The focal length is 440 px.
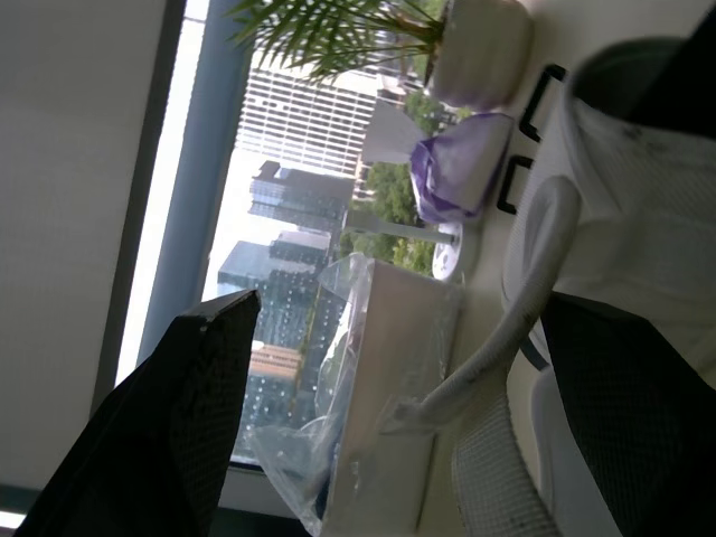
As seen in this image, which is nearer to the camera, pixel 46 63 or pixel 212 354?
pixel 212 354

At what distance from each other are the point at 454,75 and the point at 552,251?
385 millimetres

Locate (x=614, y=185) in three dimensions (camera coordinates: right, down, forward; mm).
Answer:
(66, -21, 114)

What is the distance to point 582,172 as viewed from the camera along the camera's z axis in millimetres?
117

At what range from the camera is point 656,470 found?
6.3 cm

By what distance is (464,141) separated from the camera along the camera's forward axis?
1.394ft

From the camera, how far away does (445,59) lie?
1.370 feet

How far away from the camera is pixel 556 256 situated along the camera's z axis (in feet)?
0.300

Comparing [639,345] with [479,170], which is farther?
[479,170]

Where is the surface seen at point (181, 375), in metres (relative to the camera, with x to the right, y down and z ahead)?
(-0.025, 0.015, 0.062)

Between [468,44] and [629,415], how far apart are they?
16.36 inches

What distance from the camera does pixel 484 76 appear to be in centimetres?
42.7

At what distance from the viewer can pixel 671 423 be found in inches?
2.38

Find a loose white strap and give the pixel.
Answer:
[481,369]

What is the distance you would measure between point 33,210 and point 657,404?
982 mm

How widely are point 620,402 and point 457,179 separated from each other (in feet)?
1.236

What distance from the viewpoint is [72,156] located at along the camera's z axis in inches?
31.54
